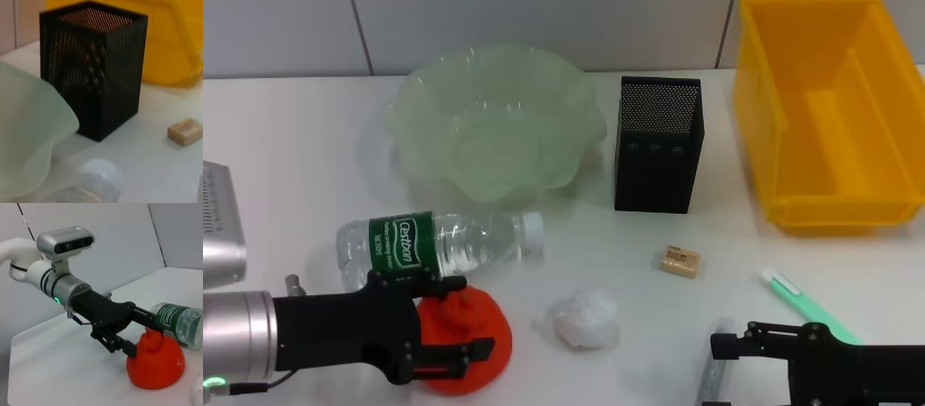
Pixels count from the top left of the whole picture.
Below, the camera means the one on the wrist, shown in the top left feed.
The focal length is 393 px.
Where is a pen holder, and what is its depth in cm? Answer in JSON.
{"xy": [94, 69], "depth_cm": 33.9}
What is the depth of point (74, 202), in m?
0.229
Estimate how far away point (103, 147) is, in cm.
36.2
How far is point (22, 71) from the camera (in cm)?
36.0
